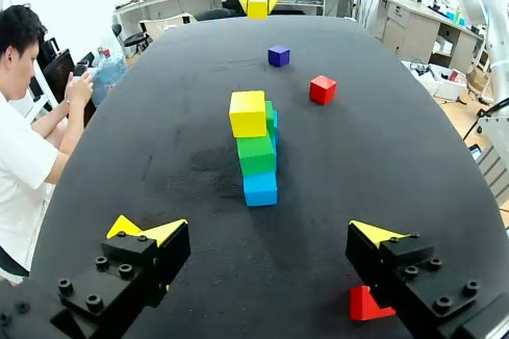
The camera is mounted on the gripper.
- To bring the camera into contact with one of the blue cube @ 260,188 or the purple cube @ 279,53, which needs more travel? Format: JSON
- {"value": "the purple cube"}
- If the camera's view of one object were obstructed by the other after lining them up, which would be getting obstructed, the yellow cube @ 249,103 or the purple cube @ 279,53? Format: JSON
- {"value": "the purple cube"}
